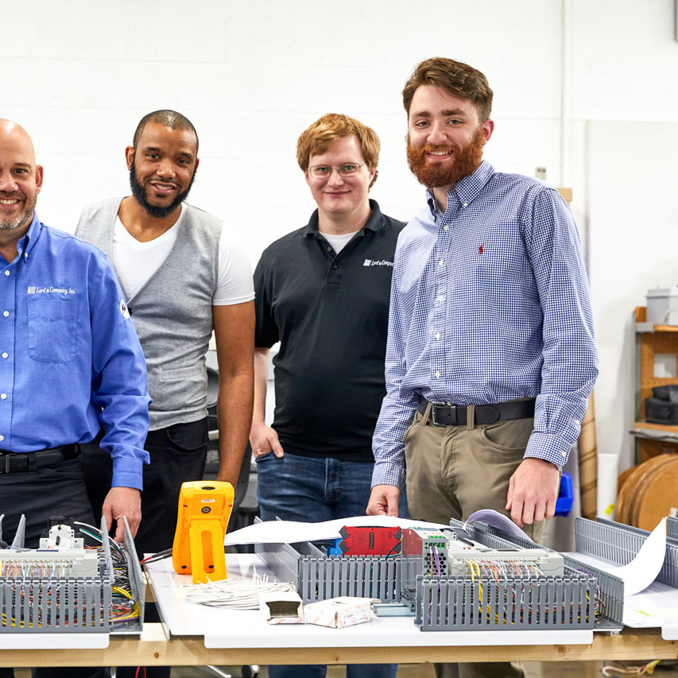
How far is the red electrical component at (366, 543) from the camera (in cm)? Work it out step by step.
Edge pixels: (340, 541), (400, 540)
Physical span ≈ 9.6 cm
Apparent span = √((400 - 340)² + (541 - 540)²) = 60 px
Focal length ≈ 860 px
Distance from the camera = focal length × physical span / apparent span = 860 × 9.6 / 60 = 137.6 cm
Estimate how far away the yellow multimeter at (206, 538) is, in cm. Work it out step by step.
Edge pixels: (206, 480), (197, 583)
Physical span ≈ 17.7 cm
Apparent span = √((206 - 197)² + (583 - 480)²) = 103 px
Distance from the camera = focal length × physical span / apparent span = 860 × 17.7 / 103 = 147.8 cm
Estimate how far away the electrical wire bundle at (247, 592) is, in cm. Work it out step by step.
Edge pixels: (187, 600), (294, 586)
Physical span ≈ 17.2 cm
Apparent span = √((294 - 187)² + (600 - 586)²) = 108 px
Distance from the camera = focal length × physical span / apparent span = 860 × 17.2 / 108 = 137.0 cm
